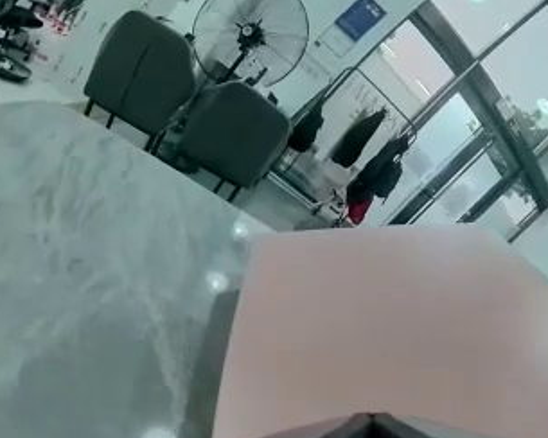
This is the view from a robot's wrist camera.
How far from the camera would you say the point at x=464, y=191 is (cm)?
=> 317.3 cm.
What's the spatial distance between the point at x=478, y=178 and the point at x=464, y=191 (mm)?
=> 276 mm.
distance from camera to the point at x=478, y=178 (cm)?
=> 307.6 cm.
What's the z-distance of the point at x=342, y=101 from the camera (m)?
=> 2.831 m.
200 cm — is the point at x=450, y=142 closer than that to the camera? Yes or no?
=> No.
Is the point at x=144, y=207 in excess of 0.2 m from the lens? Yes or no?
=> Yes.
